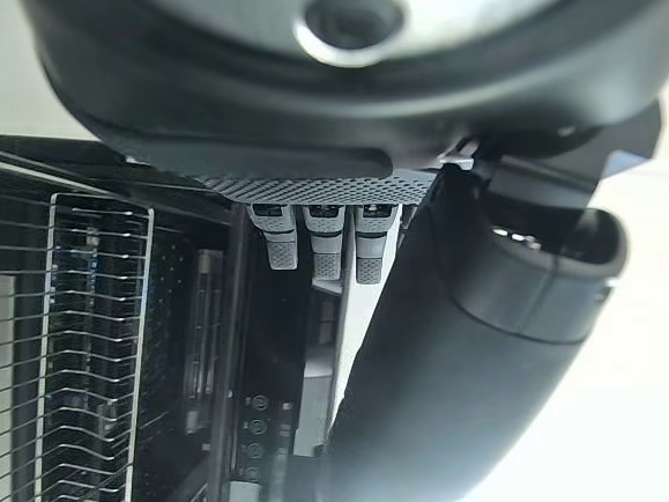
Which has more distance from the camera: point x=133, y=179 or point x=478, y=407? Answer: point x=133, y=179
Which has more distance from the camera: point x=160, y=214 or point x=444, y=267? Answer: point x=160, y=214
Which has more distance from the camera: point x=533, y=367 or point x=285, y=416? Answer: point x=285, y=416
